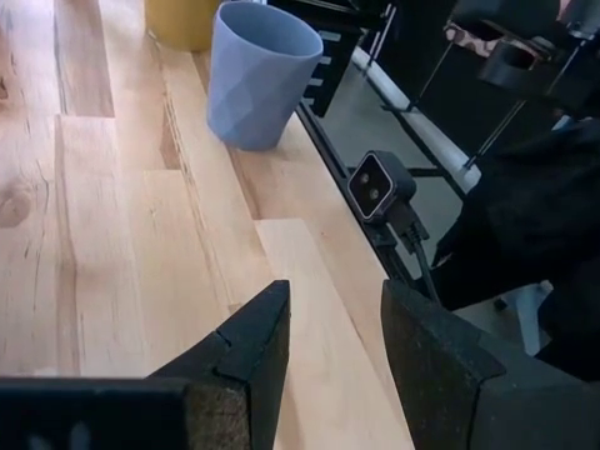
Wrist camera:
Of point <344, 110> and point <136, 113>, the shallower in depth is point <136, 113>.
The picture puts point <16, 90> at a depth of 32.5 centimeters.
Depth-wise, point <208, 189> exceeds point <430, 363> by 24.6 centimeters.
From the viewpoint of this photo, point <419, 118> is 245.0 centimeters away.
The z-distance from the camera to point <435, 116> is 239.2 centimeters.
